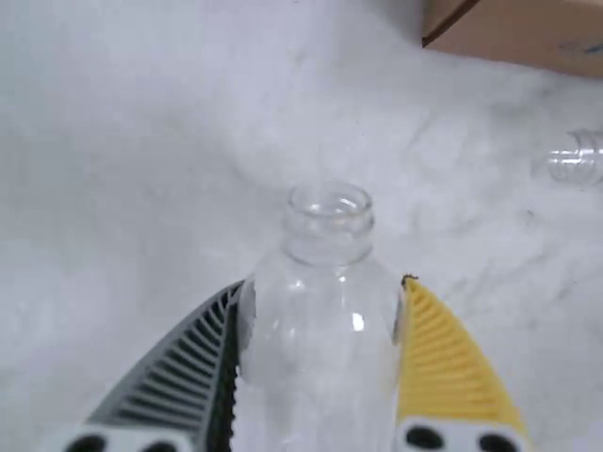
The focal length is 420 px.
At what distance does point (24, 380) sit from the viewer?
165mm

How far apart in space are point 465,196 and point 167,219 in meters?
0.122

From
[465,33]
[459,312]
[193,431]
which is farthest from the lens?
[459,312]

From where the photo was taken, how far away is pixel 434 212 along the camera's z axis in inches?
6.94

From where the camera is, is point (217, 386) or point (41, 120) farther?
point (41, 120)

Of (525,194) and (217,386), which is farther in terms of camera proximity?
(525,194)

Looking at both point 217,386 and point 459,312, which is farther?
point 459,312

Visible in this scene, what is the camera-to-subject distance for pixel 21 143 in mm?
161

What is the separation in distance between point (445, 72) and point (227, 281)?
0.401 feet

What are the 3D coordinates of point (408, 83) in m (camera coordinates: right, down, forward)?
(0.043, -0.058, 0.173)

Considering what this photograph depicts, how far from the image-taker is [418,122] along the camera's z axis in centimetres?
17.4

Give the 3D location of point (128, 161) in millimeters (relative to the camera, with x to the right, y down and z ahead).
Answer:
(-67, -25, 165)

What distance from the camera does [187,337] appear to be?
0.100 metres

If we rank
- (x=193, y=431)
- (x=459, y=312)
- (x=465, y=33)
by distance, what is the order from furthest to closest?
(x=459, y=312) → (x=465, y=33) → (x=193, y=431)

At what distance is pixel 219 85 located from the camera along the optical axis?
0.166 m

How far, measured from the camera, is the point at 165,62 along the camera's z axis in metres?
0.164

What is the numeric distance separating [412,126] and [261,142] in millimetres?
62

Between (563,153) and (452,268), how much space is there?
0.068 m

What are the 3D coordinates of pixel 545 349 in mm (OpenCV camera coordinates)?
(104, 53, 184)

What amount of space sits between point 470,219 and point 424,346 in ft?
0.303

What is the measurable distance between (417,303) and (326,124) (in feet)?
0.279

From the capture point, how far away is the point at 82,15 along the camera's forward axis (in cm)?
16.1

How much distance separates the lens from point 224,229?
0.555ft
